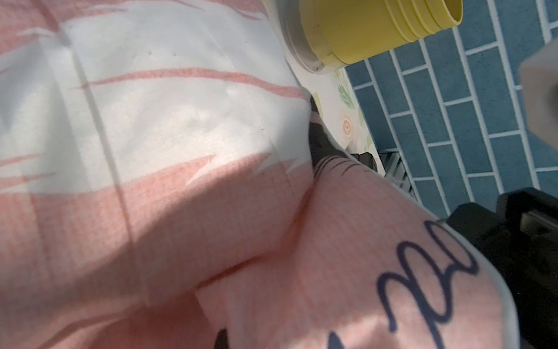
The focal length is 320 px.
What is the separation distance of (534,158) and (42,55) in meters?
0.61

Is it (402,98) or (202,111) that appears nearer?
(202,111)

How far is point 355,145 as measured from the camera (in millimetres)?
489

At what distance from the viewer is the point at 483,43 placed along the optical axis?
444 mm

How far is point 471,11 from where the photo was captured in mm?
429

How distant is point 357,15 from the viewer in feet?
1.08

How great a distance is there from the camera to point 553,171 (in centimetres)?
50.9

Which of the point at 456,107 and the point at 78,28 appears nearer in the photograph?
the point at 78,28

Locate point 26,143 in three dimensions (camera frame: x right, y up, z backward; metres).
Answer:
(-0.064, 0.007, -0.071)

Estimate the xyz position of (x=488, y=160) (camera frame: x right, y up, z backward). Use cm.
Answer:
(31.8, 2.4, -53.7)

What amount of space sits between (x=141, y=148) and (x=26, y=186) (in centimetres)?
3.0

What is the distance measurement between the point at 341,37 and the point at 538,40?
0.25 metres

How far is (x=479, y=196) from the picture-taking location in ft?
1.93

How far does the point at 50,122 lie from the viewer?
0.07 metres

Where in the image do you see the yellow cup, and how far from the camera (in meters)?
[369,11], 0.322 meters

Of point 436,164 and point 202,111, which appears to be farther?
point 436,164

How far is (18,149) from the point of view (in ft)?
0.23

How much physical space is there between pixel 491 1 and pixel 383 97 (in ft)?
0.59
